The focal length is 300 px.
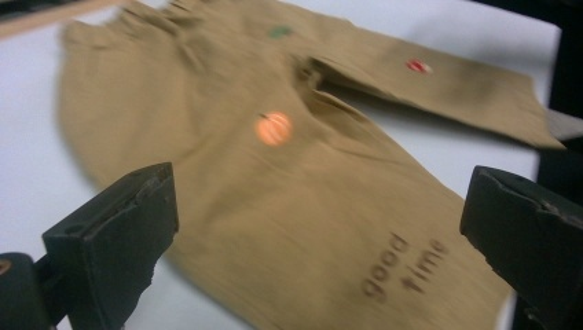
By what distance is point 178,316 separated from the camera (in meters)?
0.144

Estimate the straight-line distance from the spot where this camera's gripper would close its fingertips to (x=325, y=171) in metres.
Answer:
0.102

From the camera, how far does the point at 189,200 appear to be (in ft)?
0.619

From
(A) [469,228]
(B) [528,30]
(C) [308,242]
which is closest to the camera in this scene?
(A) [469,228]

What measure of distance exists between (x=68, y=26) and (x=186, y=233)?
0.888 feet

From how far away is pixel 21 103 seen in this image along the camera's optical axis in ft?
0.800

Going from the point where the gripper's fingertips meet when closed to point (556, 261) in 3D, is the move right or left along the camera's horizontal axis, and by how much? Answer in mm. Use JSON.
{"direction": "right", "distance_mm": 45}

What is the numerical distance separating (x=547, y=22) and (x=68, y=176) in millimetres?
651

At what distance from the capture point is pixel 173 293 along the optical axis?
0.497 feet

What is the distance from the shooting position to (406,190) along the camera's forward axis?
0.207 m

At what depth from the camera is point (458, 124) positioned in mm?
265

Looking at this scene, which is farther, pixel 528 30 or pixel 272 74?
pixel 528 30

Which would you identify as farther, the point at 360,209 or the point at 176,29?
the point at 176,29

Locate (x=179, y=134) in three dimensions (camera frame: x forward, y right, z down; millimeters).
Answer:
(226, -84, -23)

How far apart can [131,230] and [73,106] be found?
0.225 metres

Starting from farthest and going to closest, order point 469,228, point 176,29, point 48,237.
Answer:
point 176,29 → point 469,228 → point 48,237

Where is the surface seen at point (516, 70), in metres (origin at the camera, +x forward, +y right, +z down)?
(0.346, 0.265, -0.110)

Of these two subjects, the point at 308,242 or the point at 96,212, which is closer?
the point at 96,212

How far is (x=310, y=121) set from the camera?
0.238 metres

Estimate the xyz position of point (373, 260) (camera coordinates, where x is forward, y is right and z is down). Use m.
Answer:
(0.170, 0.048, 0.055)

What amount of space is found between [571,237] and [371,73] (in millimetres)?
277

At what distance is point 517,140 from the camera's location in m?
0.256

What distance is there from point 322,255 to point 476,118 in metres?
0.207

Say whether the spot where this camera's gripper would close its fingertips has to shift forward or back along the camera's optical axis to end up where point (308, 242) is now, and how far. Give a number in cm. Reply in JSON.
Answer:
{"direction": "forward", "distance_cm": 6.2}

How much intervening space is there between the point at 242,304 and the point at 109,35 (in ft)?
0.995

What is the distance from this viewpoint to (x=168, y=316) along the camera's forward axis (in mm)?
144

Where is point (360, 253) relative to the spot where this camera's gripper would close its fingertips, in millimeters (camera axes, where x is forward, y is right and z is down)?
(60, 30, 45)
